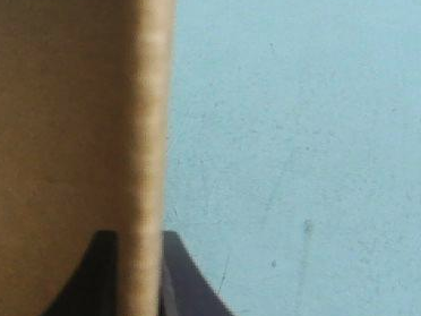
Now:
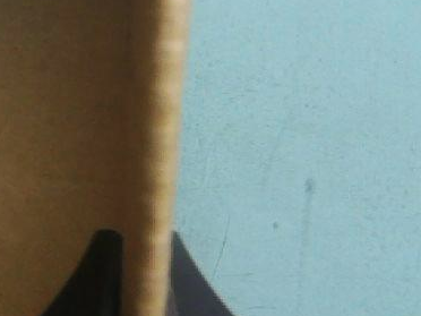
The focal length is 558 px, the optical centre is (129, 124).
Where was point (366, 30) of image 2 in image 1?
[366, 79]
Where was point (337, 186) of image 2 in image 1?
[335, 228]
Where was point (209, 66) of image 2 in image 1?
[215, 106]
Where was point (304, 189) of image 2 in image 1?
[303, 230]
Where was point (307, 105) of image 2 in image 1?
[307, 149]
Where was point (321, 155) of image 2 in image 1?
[320, 197]
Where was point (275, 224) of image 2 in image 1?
[273, 263]
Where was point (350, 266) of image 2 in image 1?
[345, 308]
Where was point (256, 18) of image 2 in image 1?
[261, 63]
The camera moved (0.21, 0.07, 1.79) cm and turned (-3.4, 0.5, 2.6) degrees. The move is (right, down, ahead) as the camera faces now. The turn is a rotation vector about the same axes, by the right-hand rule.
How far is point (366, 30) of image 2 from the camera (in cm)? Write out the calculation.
Match in image 1: (366, 79)
Lens distortion: small
Corrected for the turn = (366, 79) rotated by (3.4, -0.5, -2.6) degrees = (359, 35)
Shift in x = 359 − 366 = -7 px, too small to triangulate
Depth by eye ≈ 42.8 cm
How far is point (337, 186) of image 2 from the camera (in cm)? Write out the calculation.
Match in image 1: (335, 228)
Lens distortion: small
Corrected for the turn = (335, 228) rotated by (3.4, -0.5, -2.6) degrees = (331, 185)
Shift in x = 331 − 337 = -6 px, too small to triangulate
Depth by eye ≈ 39.3 cm
